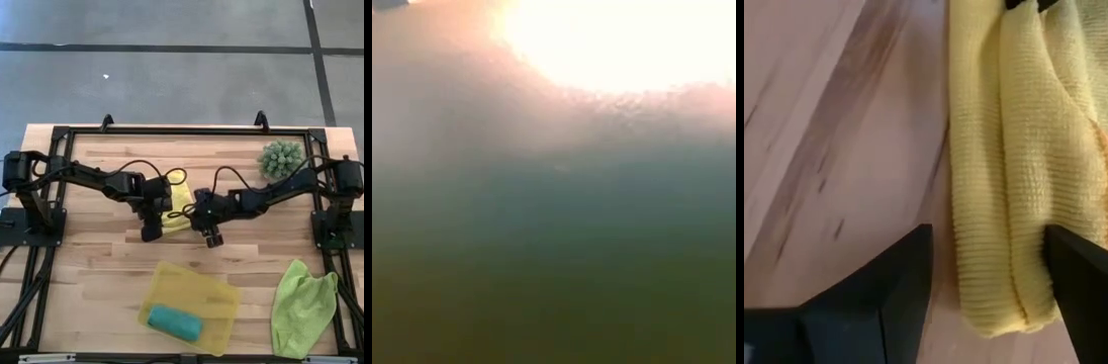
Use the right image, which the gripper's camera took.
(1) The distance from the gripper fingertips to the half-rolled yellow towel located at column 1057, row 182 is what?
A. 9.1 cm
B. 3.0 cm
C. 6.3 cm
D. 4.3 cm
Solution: B. 3.0 cm
